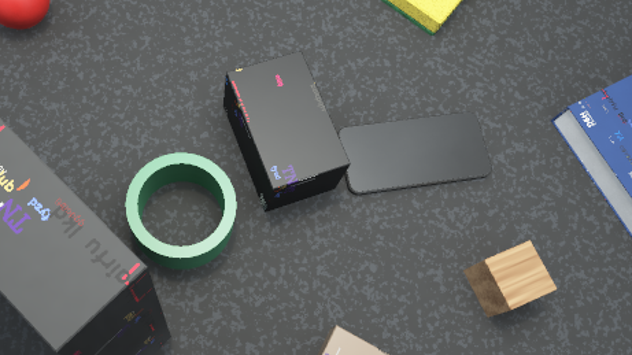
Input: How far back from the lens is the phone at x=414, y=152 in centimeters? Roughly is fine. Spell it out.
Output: sixty-five centimetres
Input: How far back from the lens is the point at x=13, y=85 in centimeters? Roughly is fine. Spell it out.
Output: sixty-one centimetres
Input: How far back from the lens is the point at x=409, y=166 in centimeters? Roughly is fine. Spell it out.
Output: sixty-four centimetres
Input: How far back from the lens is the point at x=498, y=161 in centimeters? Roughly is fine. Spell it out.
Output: sixty-seven centimetres
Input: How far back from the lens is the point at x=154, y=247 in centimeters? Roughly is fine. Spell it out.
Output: fifty-three centimetres
